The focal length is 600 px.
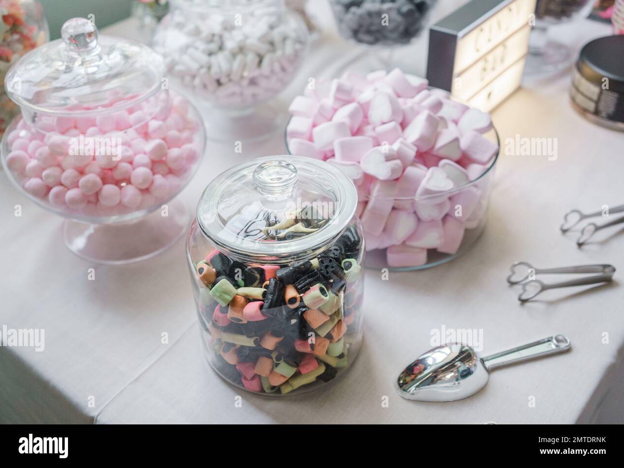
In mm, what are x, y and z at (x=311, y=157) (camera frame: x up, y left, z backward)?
(97, 1, -760)

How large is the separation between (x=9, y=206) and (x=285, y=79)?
52 cm

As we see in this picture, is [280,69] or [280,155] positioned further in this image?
[280,69]

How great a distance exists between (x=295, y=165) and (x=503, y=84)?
642 mm

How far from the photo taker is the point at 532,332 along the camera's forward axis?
0.77m

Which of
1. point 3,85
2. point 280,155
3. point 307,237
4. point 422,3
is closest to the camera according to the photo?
point 307,237

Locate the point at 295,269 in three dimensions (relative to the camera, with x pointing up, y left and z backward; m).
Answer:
(-0.04, 0.02, -0.63)

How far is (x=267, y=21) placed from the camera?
1.05 m

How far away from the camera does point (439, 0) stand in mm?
1170

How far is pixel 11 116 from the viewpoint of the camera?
3.31 feet

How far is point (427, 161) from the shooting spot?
0.86m

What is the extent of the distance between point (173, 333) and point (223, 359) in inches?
4.8

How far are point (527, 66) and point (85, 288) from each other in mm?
994

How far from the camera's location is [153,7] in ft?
4.26

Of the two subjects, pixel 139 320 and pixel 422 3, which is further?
pixel 422 3

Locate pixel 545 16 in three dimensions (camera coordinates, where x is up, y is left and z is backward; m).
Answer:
(0.46, -0.50, -1.28)

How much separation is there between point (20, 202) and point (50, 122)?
248mm

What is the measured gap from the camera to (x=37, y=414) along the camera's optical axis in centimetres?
81

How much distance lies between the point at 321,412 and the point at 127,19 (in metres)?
1.14

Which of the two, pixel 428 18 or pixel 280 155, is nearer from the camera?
pixel 280 155

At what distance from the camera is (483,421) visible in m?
0.68

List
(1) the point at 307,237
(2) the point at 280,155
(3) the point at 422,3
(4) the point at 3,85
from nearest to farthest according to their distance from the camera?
(1) the point at 307,237 → (2) the point at 280,155 → (4) the point at 3,85 → (3) the point at 422,3

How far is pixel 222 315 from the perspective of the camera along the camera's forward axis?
25.1 inches
